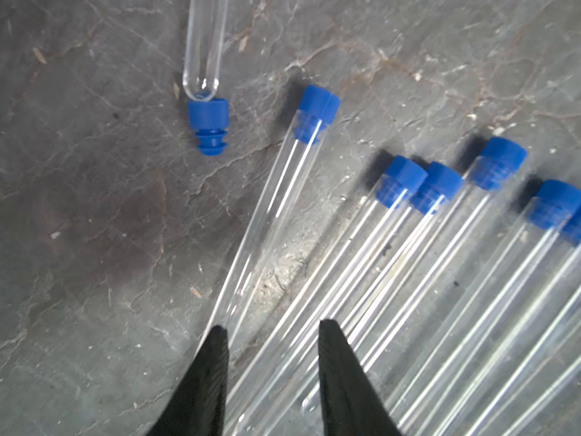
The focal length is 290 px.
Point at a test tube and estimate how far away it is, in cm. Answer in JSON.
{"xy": [313, 119], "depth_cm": 11.7}
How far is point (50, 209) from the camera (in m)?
0.13
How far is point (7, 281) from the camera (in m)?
0.13
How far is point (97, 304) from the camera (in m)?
0.14
